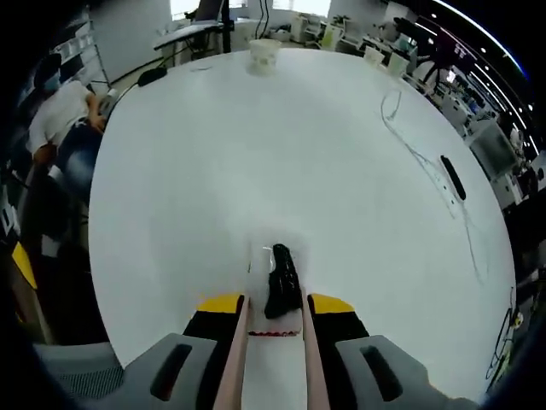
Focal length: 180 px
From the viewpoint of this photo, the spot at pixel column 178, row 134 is 22.9 centimetres away.
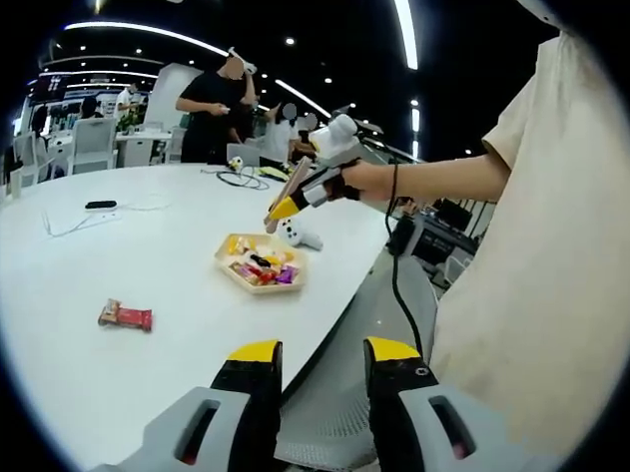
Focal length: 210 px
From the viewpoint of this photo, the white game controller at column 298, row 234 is 60.7 centimetres away.
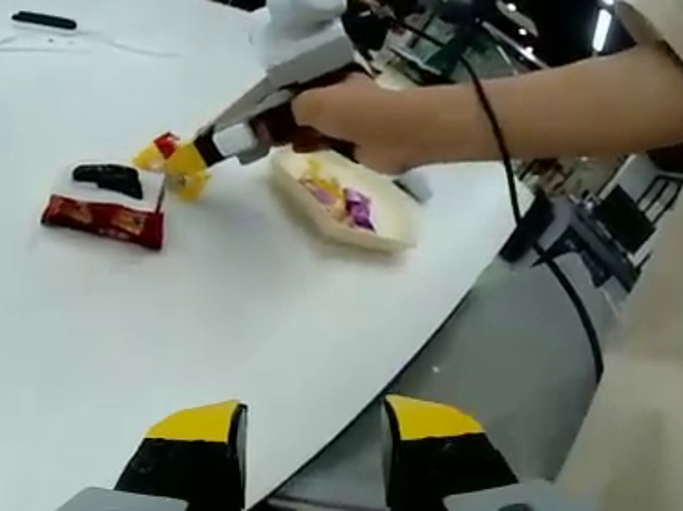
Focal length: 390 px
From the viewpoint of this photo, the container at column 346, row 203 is 47.1 centimetres away.
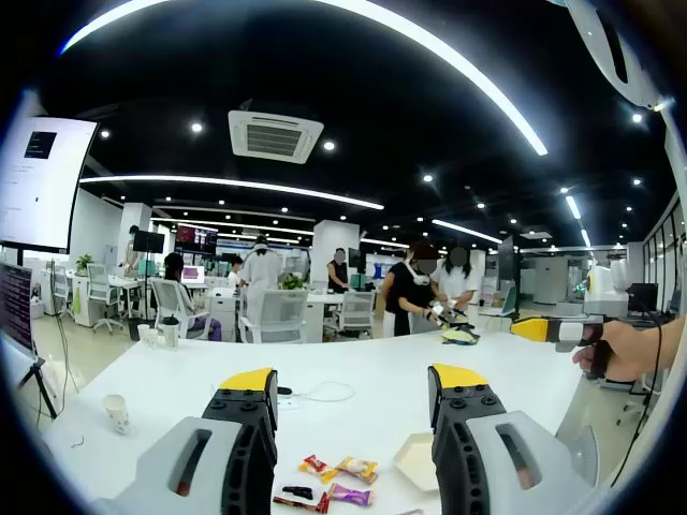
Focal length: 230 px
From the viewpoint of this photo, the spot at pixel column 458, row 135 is 212.5 centimetres away.
